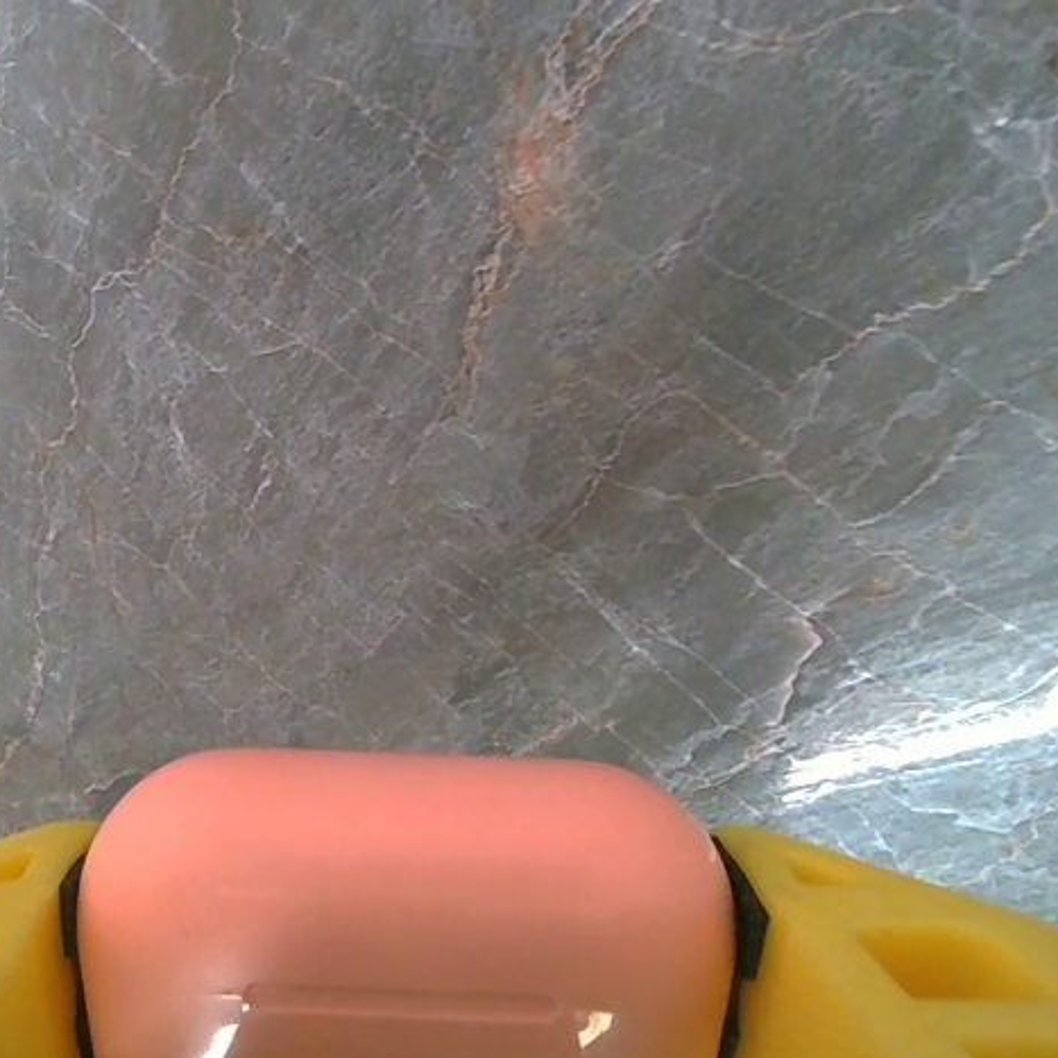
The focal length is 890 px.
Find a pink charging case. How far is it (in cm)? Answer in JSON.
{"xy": [404, 859], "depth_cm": 7.3}
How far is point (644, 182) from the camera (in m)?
0.112
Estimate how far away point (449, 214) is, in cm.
12.5
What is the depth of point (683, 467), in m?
0.124
